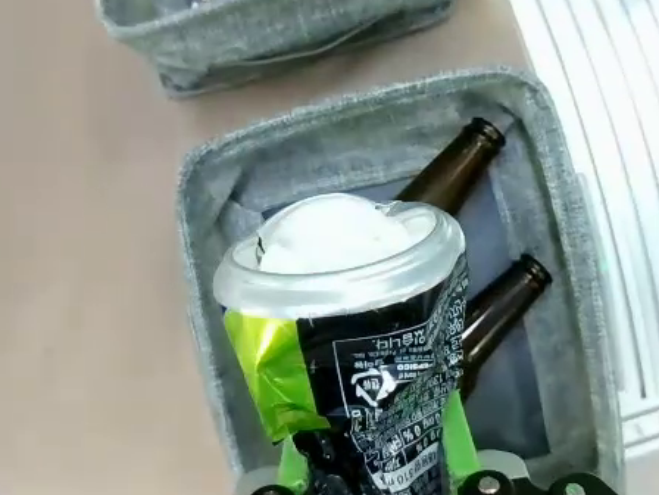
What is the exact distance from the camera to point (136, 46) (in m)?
0.291

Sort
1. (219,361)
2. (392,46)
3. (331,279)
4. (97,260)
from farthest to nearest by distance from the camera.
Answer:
1. (97,260)
2. (392,46)
3. (219,361)
4. (331,279)

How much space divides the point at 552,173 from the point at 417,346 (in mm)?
212

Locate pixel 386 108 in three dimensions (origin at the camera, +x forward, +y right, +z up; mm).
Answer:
(323, 34, 87)

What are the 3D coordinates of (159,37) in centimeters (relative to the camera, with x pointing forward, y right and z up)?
(28.2, -9.9, 12.2)

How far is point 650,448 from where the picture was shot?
46.0 cm

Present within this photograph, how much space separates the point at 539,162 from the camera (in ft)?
1.018

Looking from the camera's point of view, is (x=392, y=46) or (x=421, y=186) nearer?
(x=421, y=186)

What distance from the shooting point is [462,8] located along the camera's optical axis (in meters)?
0.351

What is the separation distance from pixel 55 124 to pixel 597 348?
1.481 ft

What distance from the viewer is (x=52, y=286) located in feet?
1.367

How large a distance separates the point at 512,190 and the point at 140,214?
0.274 m

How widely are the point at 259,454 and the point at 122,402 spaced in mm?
161

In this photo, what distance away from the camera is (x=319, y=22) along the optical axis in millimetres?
305

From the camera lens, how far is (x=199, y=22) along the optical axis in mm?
278

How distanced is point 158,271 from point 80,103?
164mm

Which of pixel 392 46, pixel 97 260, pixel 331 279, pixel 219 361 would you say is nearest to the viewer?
pixel 331 279

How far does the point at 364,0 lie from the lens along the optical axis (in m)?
0.293

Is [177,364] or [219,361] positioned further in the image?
[177,364]

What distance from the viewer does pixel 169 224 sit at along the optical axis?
0.393m

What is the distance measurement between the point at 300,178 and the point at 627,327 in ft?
1.147

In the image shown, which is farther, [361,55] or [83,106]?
[83,106]

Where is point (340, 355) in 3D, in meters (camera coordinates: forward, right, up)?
(0.108, 0.002, -0.022)
